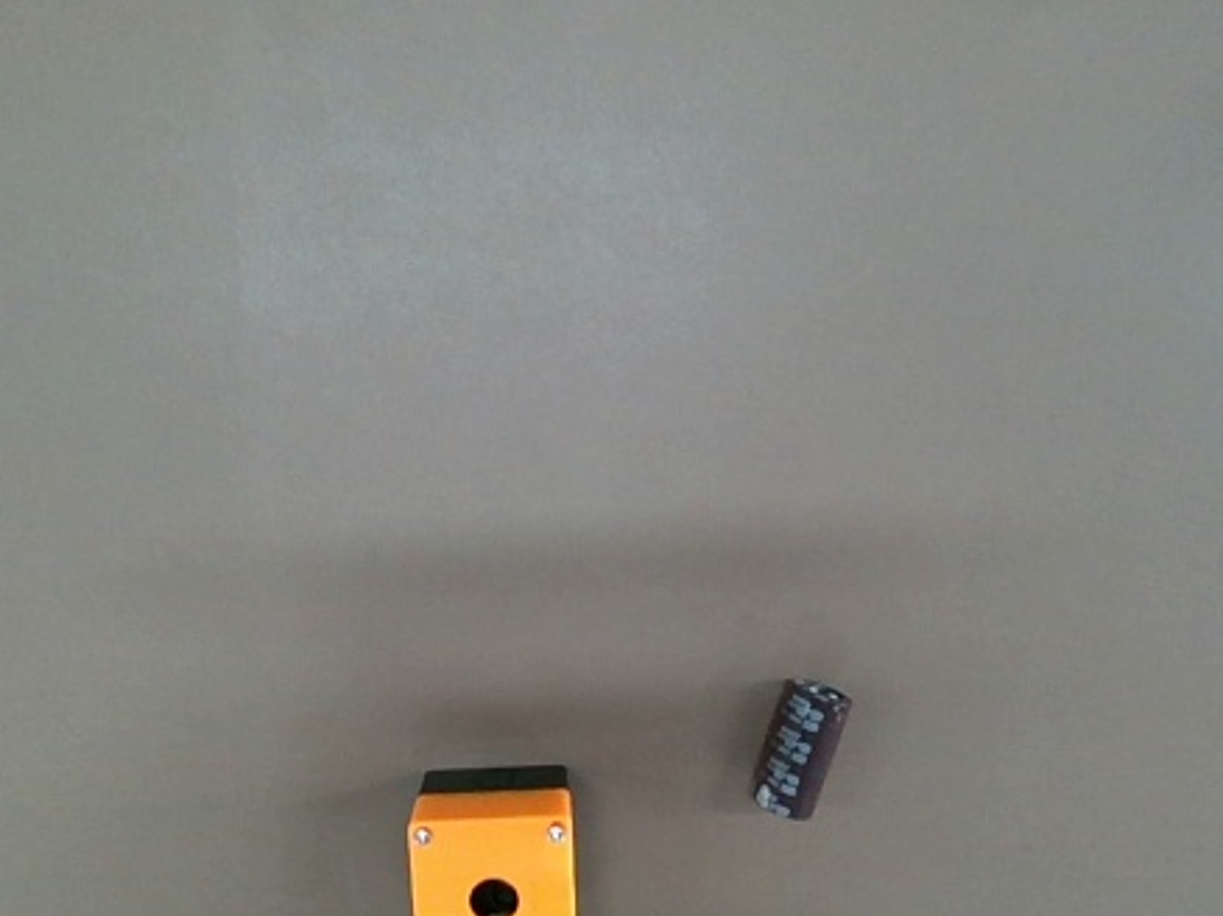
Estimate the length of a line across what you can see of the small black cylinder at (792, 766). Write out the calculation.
Actual size ≈ 6.5 cm
Edges: (777, 813), (821, 683)
Size in the image = sqrt((821 - 777)^2 + (813 - 683)^2) = 137 px
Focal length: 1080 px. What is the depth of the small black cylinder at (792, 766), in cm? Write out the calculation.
Depth = focal length * actual size / size in the image = 1080 * 6.5 / 137 = 51.2 cm
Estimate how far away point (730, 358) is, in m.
0.50
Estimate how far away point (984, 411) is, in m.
0.51
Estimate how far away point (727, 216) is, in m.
0.48
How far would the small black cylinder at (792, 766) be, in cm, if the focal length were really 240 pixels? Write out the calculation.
Depth = focal length * actual size / size in the image = 240 * 6.5 / 137 = 11.4 cm
